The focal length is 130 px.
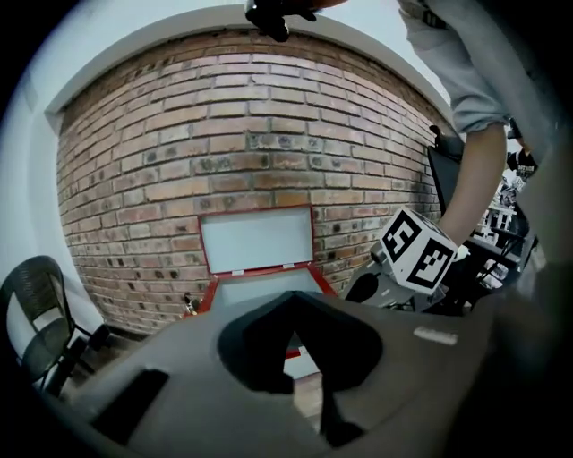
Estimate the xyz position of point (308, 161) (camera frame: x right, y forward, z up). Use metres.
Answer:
(0.066, 0.419, 0.221)

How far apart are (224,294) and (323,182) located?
0.53 metres

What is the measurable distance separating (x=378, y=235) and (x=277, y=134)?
23.89 inches

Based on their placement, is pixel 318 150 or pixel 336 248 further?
pixel 336 248

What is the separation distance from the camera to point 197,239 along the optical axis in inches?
15.61

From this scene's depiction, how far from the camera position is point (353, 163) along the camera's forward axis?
45.6cm

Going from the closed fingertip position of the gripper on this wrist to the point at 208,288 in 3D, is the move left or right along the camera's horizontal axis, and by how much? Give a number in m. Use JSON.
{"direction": "left", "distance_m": 0.236}

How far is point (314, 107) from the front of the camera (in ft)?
1.23

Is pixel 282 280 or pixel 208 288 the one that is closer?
pixel 208 288

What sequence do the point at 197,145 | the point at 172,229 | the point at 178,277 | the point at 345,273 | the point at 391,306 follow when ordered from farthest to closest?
the point at 345,273 > the point at 178,277 > the point at 172,229 > the point at 197,145 > the point at 391,306

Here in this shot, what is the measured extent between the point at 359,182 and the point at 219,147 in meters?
0.51

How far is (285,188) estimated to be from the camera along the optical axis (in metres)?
0.42

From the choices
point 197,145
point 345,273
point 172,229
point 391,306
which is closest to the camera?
point 391,306

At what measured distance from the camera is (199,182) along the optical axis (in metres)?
0.36

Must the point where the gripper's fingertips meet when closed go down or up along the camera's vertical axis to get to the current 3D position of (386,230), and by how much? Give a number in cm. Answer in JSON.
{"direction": "up", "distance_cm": 5.0}

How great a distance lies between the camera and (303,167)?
1.377 ft

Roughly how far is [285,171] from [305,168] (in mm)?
71

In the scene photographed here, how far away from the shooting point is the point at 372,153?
465mm

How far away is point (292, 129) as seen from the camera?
38.0cm

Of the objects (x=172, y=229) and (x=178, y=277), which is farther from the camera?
(x=178, y=277)

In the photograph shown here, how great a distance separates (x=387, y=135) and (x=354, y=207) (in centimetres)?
38.9

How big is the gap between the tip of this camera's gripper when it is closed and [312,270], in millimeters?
327

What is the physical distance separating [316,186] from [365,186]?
0.22m

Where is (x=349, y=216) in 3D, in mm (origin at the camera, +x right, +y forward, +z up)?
(244, 510, 43)

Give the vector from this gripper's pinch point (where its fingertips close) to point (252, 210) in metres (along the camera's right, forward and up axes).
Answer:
(-0.123, 0.306, 0.107)

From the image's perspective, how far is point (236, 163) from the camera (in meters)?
0.37

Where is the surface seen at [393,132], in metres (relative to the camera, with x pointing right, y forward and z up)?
(0.498, 0.464, 0.452)
